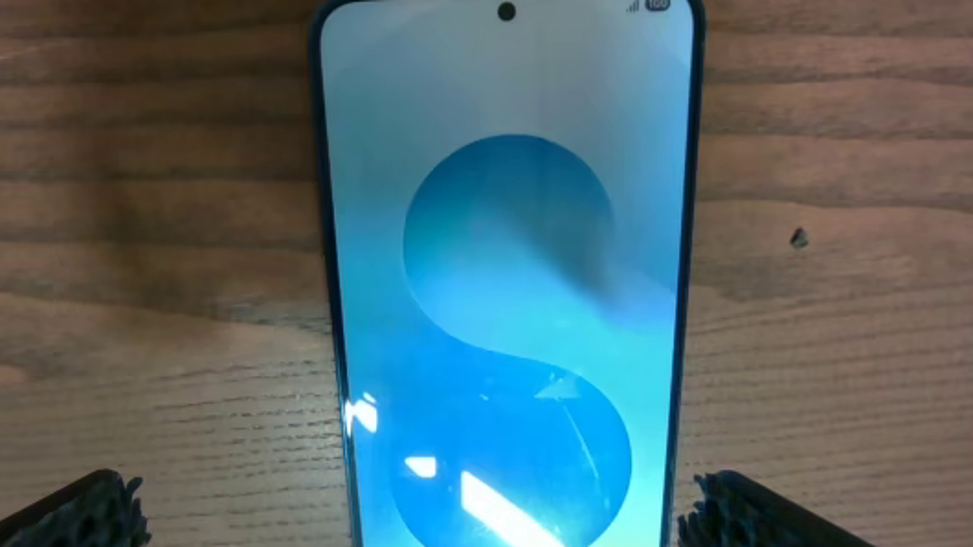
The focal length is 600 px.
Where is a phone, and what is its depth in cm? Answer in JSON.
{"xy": [509, 92], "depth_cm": 11.5}
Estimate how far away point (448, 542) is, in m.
0.14
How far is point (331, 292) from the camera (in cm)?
12.6
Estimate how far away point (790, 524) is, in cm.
7.9
